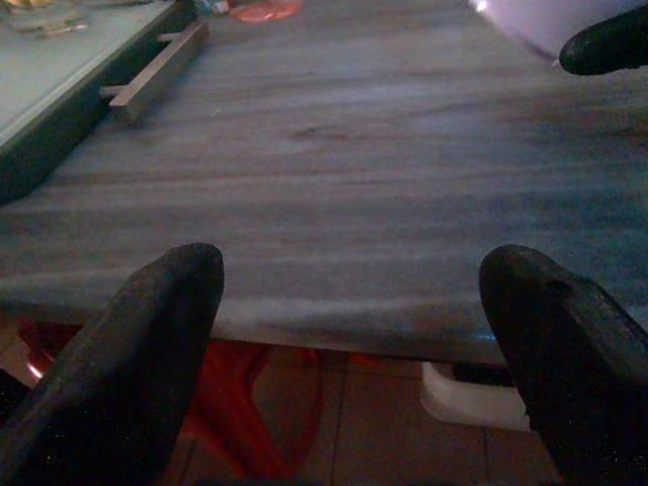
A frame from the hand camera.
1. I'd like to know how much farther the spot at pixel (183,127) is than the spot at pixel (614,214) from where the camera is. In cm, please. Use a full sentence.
With the spot at pixel (614,214) set to zero depth, the spot at pixel (183,127) sits at 7.7 centimeters.
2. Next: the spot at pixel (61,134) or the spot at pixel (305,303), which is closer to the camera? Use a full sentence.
Comparing the spot at pixel (61,134) and the spot at pixel (305,303), the smaller distance from the camera belongs to the spot at pixel (305,303).
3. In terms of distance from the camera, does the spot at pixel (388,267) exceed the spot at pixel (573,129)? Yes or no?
No
